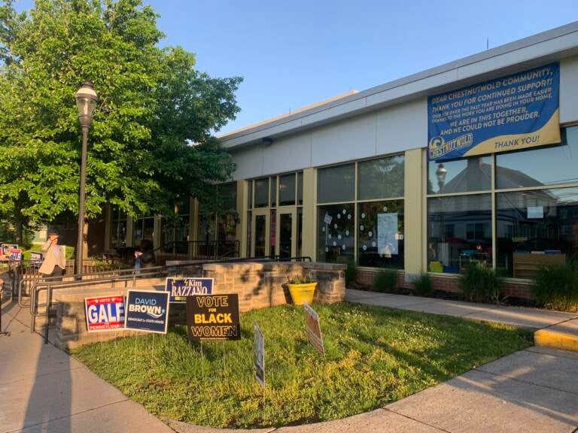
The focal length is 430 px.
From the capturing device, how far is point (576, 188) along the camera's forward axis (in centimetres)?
916

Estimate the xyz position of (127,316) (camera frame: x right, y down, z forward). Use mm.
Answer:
(-2396, 1491, 6355)

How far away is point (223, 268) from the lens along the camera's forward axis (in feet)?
28.3

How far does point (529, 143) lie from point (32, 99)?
1217 centimetres

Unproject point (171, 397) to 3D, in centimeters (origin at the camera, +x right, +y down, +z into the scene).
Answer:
(-124, 192, 454)

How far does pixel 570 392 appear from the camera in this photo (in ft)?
14.4

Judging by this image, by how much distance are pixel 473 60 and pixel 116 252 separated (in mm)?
17501

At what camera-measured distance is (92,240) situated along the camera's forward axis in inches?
1027

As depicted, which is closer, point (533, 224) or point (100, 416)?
point (100, 416)

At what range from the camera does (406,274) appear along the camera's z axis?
1175 cm

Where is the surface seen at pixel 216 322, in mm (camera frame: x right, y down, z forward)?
(-951, 1394, 5605)

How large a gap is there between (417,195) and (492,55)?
3.82 metres

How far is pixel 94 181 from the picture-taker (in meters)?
12.4

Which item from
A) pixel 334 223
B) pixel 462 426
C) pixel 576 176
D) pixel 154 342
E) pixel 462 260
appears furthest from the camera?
pixel 334 223

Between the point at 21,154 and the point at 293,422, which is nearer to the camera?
the point at 293,422

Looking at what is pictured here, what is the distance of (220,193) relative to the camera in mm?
17797

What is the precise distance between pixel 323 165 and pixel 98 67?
7305mm

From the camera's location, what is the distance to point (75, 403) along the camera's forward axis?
453 cm

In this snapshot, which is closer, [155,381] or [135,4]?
[155,381]

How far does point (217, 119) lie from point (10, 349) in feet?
35.1

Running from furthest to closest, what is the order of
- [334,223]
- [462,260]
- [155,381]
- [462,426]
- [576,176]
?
[334,223]
[462,260]
[576,176]
[155,381]
[462,426]

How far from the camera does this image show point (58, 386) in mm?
5109

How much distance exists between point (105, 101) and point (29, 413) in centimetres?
960
